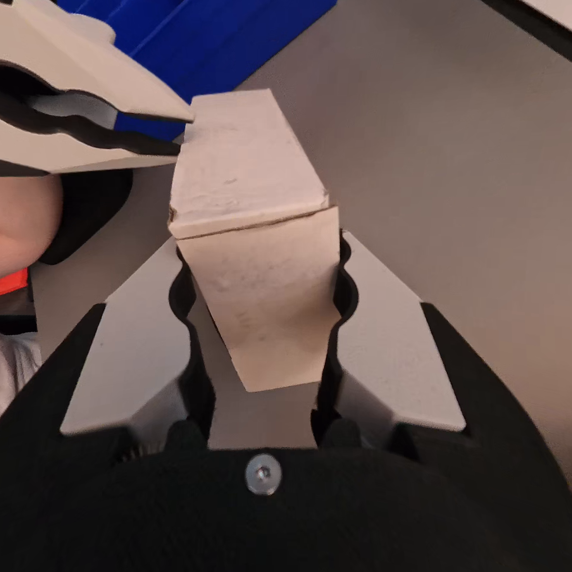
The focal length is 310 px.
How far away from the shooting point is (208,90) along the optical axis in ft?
1.014

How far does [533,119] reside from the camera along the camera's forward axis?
0.217 meters

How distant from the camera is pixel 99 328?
0.267ft

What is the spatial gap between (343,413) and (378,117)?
261 millimetres

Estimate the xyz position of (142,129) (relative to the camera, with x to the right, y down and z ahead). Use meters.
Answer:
(-0.154, -0.169, 0.309)

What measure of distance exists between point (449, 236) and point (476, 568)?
0.216 meters

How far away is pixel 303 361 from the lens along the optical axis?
0.151 metres

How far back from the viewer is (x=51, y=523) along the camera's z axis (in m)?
0.047

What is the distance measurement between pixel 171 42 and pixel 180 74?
0.103 ft

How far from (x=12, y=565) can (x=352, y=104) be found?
31.8 centimetres

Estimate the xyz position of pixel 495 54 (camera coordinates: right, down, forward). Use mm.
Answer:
(159, -178, 231)

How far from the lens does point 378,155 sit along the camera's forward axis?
25.5 centimetres

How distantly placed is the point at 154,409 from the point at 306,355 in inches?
3.51

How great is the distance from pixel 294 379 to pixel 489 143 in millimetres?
217

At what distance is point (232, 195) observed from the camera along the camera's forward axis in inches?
3.88

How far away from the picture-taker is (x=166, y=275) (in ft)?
0.326

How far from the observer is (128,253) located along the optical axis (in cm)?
34.9

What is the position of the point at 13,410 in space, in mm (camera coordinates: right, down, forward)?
(-56, 25, 63)
